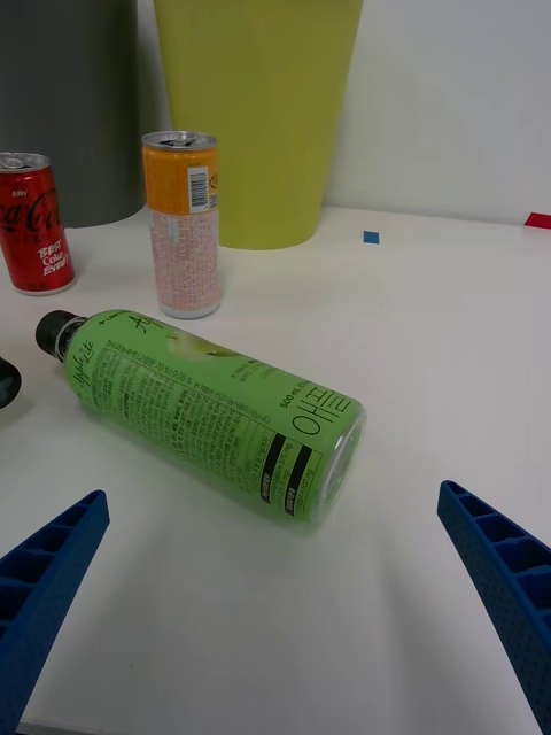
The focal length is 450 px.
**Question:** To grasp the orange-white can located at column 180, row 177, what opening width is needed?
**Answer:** Probably around 1.9 inches.

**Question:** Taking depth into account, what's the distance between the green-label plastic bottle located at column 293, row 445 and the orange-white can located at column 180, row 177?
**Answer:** Roughly 8.1 inches.

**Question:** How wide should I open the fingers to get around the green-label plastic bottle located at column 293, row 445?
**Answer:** The green-label plastic bottle located at column 293, row 445: about 2.3 inches.

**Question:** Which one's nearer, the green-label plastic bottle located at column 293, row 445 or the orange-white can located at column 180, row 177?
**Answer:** The green-label plastic bottle, it seems.

